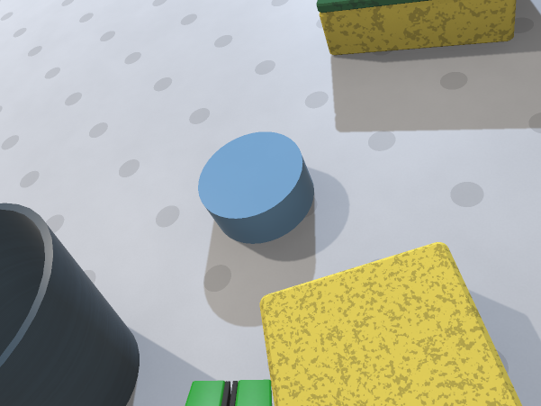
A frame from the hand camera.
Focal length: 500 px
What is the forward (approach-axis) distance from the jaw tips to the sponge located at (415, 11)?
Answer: About 17.9 cm along the axis.
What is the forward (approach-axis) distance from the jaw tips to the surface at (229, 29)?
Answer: About 27.9 cm along the axis.
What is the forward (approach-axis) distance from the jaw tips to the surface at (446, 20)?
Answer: About 17.8 cm along the axis.
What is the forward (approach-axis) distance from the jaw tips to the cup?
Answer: About 3.0 cm along the axis.
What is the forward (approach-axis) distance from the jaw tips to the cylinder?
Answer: About 11.2 cm along the axis.
